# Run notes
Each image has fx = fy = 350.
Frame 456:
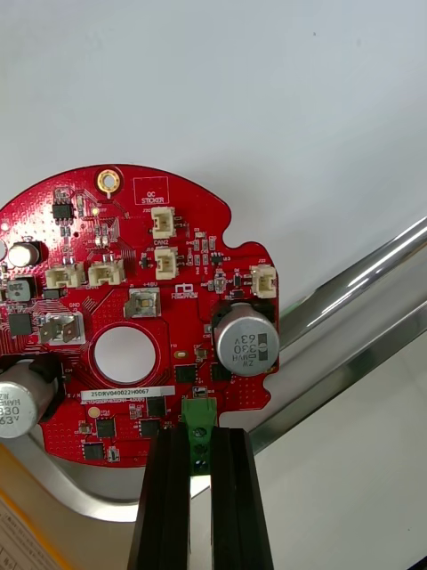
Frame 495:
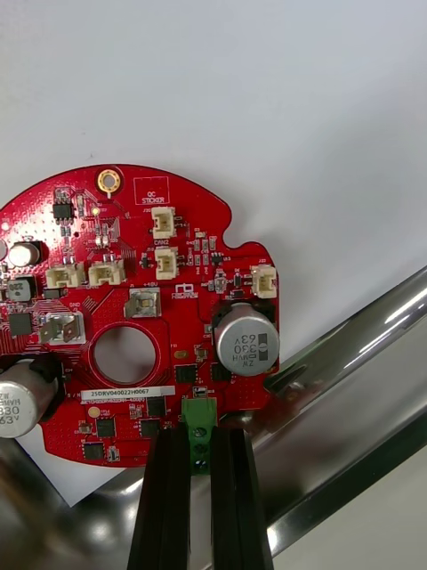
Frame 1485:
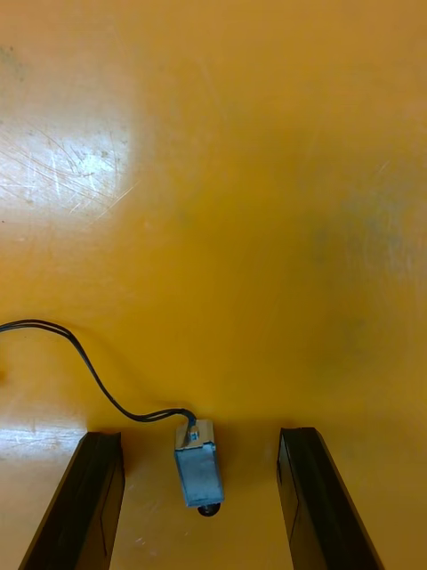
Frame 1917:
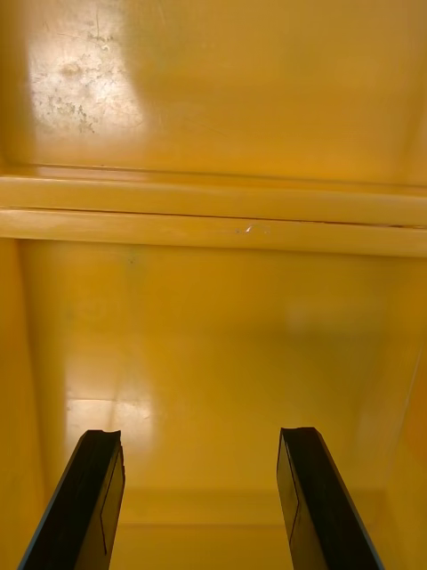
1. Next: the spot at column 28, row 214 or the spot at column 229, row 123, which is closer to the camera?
The spot at column 28, row 214.
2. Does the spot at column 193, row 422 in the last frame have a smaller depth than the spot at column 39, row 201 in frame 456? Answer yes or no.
No.
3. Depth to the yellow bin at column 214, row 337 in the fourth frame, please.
26.3 cm.
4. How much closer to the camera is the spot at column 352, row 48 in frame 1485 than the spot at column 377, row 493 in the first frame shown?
10.9 cm.
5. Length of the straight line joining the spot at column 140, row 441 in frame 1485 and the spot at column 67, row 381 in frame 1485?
2.8 cm.
